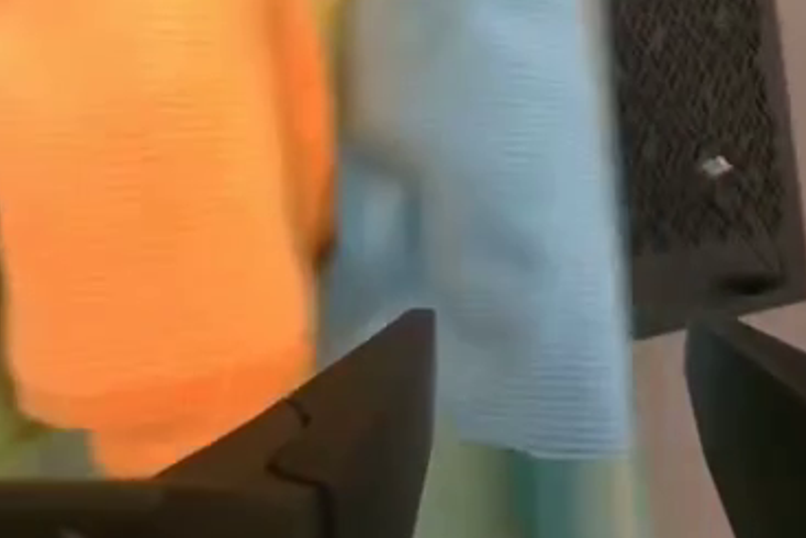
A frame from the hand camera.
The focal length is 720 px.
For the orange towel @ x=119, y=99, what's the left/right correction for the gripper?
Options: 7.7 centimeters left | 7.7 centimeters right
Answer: 7.7 centimeters left
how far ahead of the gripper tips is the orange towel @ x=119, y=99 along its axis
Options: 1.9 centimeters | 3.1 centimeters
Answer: 3.1 centimeters
